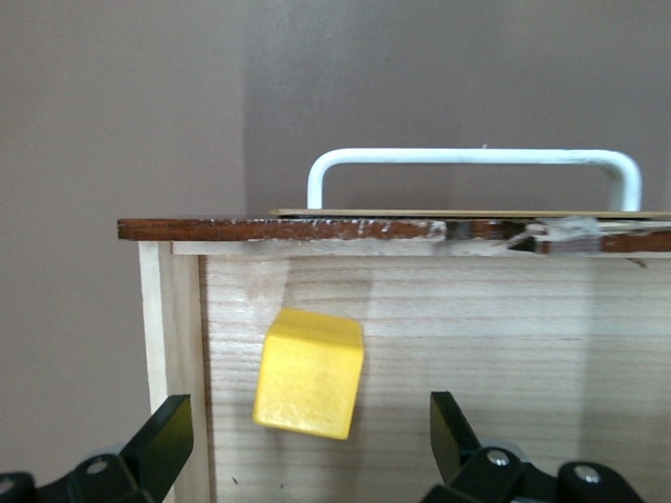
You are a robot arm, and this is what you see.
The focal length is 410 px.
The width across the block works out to 5.0 cm.
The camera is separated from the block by 20.0 cm.
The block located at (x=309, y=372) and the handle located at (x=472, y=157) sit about 13.2 cm from each other.
